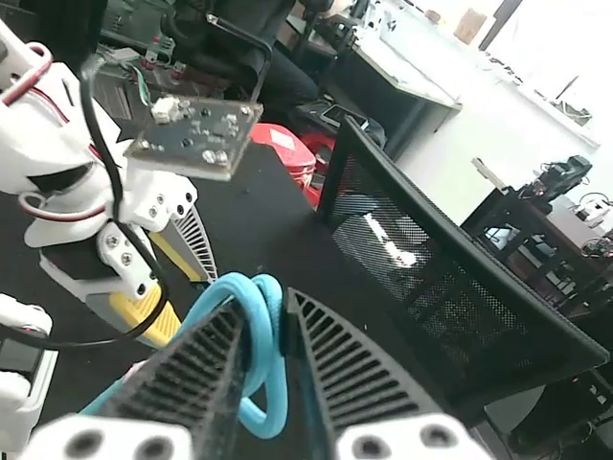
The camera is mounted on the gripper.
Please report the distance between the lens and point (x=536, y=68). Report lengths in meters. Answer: 2.328 meters
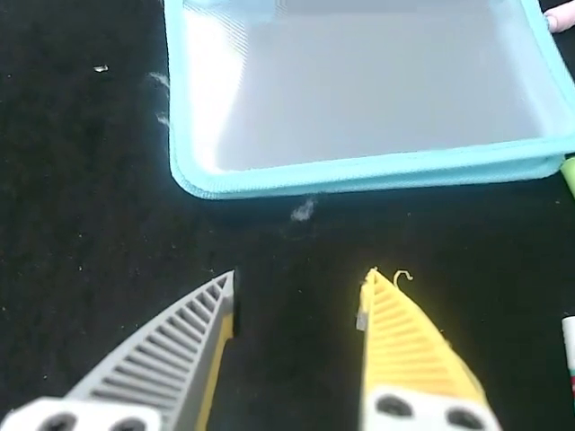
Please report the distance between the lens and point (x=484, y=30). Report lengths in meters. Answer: 0.258 meters
